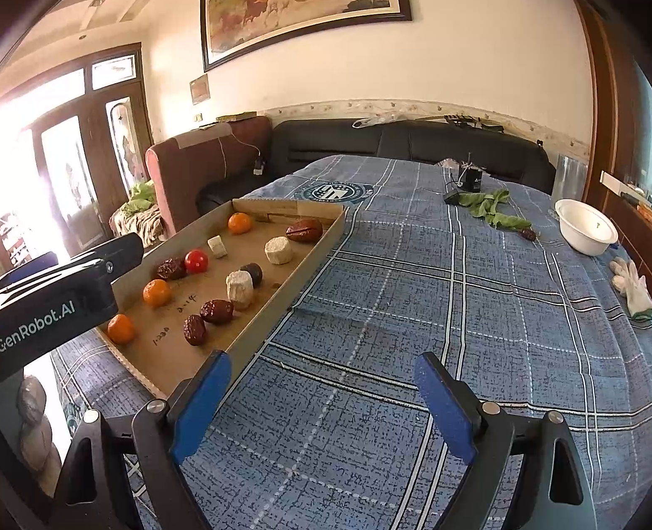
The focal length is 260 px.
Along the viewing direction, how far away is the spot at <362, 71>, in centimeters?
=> That's 131.4 cm.
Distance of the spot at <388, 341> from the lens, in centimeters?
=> 19.7 cm, roughly.
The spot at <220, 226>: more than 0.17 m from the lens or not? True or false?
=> true
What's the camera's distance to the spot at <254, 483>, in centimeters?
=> The camera is 10.7 cm from the spot at <254, 483>.
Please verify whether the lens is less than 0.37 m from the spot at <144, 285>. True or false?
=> true
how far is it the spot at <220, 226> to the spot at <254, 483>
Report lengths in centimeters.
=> Around 36.1 cm, point to point.
